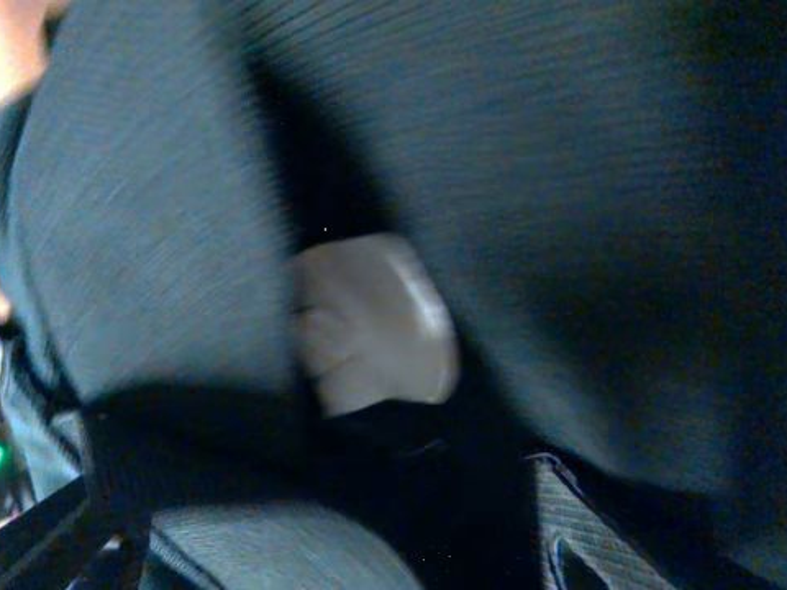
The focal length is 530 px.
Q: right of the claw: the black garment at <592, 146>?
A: Yes.
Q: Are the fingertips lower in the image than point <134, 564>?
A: No.
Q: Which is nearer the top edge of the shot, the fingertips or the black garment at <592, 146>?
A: The black garment at <592, 146>.
